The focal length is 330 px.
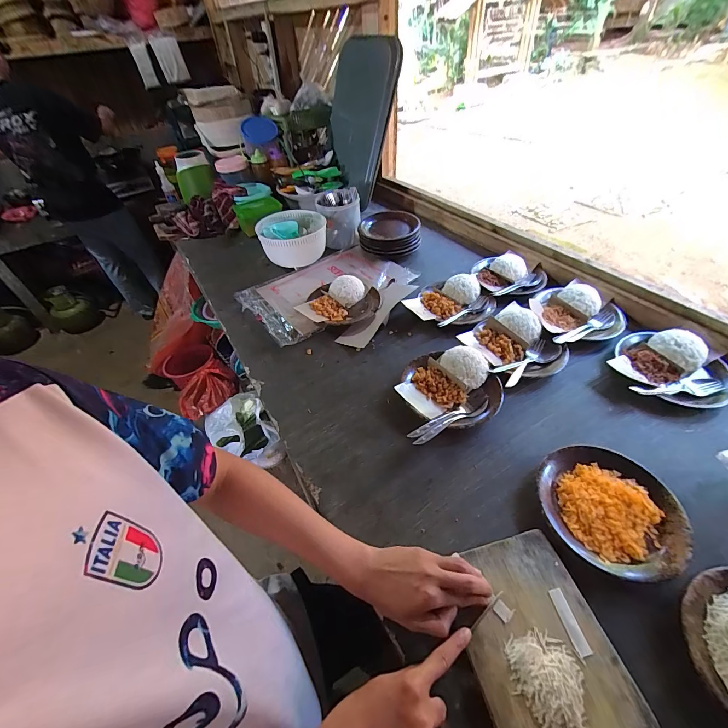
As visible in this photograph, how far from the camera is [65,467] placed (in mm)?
224

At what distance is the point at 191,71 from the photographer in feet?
6.716

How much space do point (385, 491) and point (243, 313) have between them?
1.982 feet

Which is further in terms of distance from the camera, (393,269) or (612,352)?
(393,269)

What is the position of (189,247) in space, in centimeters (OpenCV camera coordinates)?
(-63.7, -42.7, 121.0)

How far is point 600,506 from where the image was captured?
472 millimetres

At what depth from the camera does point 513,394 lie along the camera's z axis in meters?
0.642

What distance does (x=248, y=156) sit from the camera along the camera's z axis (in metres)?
1.303

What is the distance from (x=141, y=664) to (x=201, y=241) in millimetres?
1269

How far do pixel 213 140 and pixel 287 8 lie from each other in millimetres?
614

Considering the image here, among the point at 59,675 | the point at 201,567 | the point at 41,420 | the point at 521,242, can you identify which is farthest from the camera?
the point at 521,242

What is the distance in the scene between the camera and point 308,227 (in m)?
1.054

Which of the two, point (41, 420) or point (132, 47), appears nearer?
point (41, 420)

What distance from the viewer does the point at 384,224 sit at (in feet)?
3.521

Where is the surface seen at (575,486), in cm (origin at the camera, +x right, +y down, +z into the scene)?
(31.8, 18.4, 49.7)

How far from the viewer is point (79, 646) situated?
0.184 metres

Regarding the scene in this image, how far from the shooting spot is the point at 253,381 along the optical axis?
0.715m

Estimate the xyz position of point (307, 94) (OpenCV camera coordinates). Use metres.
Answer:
(-0.222, -1.055, 1.299)

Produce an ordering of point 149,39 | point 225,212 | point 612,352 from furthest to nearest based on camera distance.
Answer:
point 149,39 → point 225,212 → point 612,352

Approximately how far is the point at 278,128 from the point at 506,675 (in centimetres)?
168.2

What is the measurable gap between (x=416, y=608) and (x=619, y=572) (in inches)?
10.74

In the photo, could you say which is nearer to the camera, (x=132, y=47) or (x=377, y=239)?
(x=377, y=239)

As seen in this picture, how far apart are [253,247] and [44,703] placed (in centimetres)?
119.5
